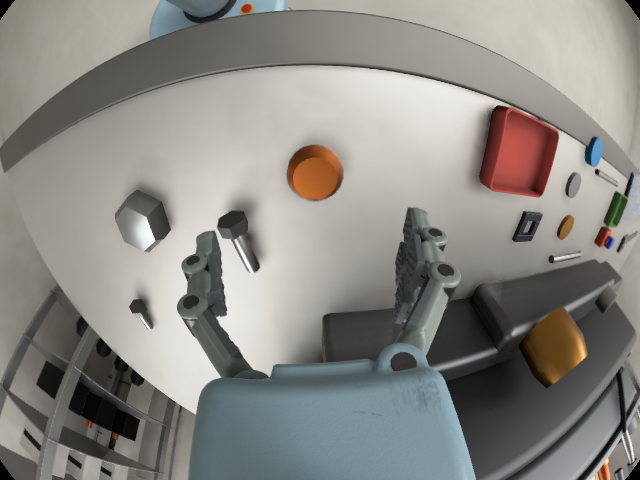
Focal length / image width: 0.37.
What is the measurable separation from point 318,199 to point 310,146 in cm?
4.5

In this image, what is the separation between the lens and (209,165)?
18.9 cm

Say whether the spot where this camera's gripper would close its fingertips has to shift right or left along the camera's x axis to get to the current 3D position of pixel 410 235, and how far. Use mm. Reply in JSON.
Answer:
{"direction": "right", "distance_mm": 55}

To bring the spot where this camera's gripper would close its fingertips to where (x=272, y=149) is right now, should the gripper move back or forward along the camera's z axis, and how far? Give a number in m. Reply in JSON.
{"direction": "forward", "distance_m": 0.041}

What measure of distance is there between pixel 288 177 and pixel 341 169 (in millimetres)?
44

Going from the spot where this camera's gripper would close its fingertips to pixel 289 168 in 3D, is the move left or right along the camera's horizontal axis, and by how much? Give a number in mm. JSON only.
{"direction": "left", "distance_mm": 19}

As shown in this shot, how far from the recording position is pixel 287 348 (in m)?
0.367

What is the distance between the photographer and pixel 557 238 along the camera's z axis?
0.273 m

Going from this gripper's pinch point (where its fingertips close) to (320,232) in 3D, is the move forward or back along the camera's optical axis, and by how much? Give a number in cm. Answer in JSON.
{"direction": "forward", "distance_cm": 9.2}

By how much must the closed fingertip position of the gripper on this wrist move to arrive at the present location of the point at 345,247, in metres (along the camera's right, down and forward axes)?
(0.033, 0.009, 0.105)

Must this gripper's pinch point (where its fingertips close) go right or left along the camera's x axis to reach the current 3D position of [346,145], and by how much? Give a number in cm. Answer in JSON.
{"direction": "right", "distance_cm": 2.9}

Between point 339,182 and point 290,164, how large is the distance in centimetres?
4.3

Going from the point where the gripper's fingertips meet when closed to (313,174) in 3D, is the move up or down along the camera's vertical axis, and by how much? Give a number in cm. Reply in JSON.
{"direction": "up", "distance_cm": 5.1}

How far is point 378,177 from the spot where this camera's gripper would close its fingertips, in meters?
0.103

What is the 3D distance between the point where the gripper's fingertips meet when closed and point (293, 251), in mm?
107

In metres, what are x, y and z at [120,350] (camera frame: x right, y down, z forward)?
(-0.522, 0.289, 0.406)

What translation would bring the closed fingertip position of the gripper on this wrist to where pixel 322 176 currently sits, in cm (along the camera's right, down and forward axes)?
(0.8, -5.0, 3.6)

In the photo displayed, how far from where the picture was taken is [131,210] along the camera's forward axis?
17.8cm

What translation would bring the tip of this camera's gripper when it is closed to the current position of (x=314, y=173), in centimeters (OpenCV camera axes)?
(0.2, -5.2, 3.4)

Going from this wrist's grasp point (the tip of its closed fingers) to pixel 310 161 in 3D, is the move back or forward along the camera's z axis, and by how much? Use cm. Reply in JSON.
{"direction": "forward", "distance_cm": 2.8}
